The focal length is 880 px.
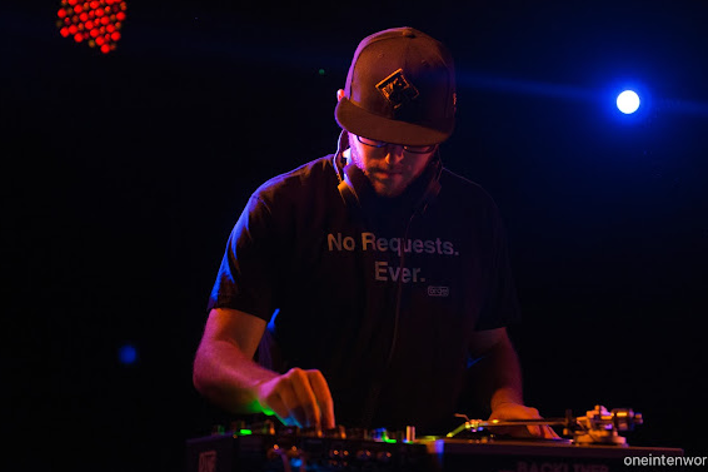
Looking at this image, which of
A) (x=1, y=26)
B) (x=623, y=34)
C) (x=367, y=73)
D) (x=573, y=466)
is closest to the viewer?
(x=573, y=466)

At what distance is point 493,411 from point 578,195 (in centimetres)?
273

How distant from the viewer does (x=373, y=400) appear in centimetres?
278

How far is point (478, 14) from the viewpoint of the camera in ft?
16.7

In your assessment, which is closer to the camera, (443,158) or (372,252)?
(372,252)

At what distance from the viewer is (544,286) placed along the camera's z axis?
207 inches

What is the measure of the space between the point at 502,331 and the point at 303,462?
1649mm

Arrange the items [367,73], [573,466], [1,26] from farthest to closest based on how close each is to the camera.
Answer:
[1,26], [367,73], [573,466]

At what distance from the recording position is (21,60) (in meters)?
4.44

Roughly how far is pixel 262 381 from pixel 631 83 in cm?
383

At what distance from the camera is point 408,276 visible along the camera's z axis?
2.92 metres

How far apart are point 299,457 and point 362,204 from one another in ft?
4.42

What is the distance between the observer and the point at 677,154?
5332 mm

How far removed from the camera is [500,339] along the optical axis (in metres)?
3.20

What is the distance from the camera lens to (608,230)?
530cm

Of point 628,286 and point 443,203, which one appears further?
point 628,286

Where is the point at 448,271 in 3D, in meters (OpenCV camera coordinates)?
(0.32, 0.12, 3.00)

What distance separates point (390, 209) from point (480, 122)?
2335mm

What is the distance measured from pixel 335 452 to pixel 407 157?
134 centimetres

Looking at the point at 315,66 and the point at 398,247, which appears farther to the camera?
the point at 315,66

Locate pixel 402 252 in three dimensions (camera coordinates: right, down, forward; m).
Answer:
(0.16, 0.05, 2.92)

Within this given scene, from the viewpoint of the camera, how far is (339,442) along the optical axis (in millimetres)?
1777

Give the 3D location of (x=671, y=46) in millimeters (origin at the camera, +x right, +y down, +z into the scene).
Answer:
(1924, -1146, 5277)
